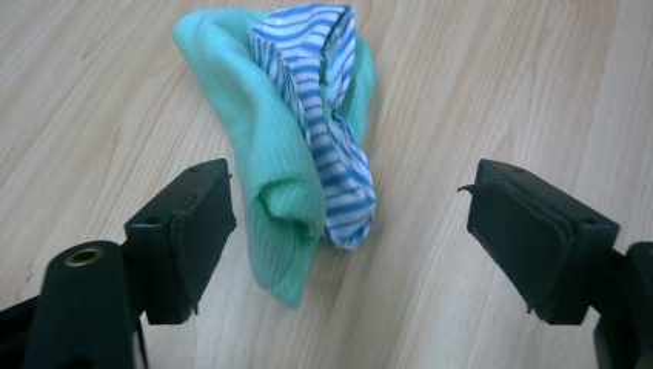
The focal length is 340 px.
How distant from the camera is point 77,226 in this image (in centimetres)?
20.6

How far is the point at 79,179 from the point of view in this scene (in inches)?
8.50

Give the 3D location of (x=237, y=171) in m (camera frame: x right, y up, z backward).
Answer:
(-0.053, 0.008, -0.200)

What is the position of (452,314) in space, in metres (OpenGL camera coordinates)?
(0.063, -0.065, -0.166)

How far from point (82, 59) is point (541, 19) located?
1.049ft

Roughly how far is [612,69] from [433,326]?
0.181 meters

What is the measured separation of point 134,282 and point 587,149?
21.9 centimetres

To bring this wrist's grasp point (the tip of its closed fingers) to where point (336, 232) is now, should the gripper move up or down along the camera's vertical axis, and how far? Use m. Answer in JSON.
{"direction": "down", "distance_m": 0.022}

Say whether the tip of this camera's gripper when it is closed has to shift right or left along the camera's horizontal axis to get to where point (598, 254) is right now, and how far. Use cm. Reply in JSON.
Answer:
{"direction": "right", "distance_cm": 4.5}

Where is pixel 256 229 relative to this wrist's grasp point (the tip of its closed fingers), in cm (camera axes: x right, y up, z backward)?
(-3.9, -1.7, -2.8)

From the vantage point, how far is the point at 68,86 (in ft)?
0.788

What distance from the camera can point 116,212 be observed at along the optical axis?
206 millimetres

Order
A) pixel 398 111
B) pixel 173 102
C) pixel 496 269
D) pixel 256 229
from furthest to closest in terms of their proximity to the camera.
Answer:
pixel 173 102
pixel 398 111
pixel 496 269
pixel 256 229

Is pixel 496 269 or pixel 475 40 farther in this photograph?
pixel 475 40

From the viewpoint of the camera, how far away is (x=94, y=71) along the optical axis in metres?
0.241

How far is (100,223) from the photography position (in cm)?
20.5

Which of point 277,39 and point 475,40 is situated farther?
point 475,40

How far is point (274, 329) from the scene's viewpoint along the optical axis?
17.4 cm

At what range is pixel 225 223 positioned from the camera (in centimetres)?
9.8

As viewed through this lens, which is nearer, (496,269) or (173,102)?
(496,269)

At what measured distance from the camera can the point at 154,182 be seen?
20.9 cm

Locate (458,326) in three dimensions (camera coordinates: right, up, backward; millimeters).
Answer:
(65, -70, -164)

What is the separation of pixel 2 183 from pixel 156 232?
0.783 ft

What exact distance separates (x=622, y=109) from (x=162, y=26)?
0.304 m

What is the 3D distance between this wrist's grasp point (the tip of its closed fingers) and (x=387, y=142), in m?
0.094

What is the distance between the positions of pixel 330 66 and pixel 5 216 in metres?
0.228

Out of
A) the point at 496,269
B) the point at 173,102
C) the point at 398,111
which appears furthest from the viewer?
the point at 173,102
